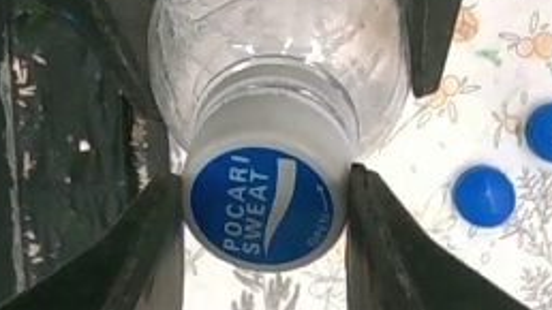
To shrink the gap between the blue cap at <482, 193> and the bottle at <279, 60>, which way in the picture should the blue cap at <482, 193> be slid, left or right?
left
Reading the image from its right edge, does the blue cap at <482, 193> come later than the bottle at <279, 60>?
no
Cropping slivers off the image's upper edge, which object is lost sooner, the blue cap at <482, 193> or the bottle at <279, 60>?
the bottle
